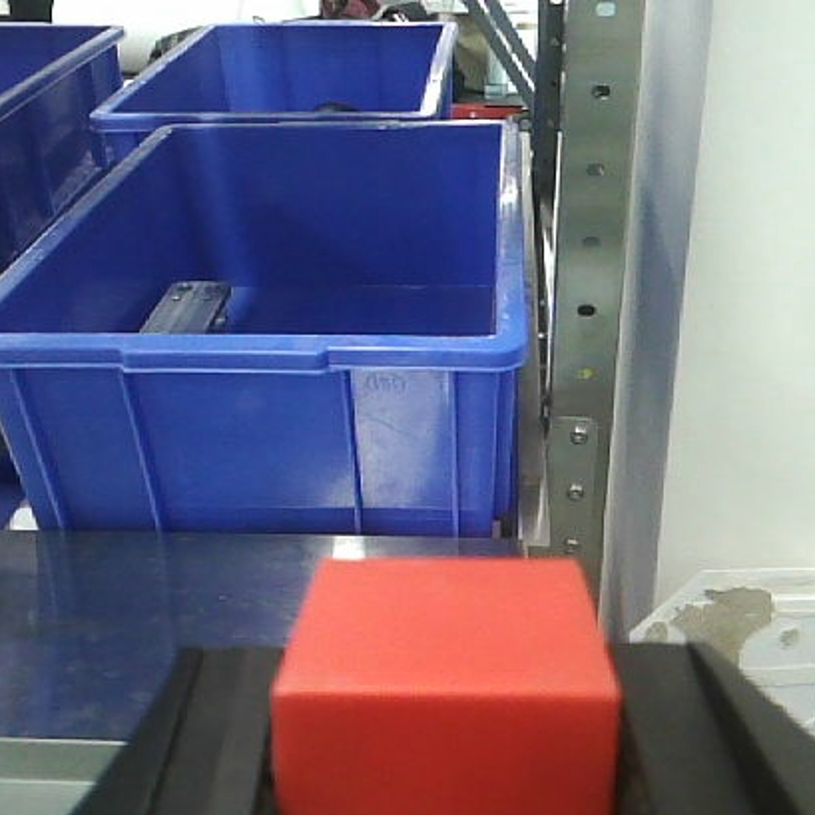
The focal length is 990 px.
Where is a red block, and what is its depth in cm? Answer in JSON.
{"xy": [447, 680], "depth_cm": 8.5}
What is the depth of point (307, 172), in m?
0.978
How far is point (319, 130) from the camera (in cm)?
95.7
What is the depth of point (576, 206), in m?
0.680
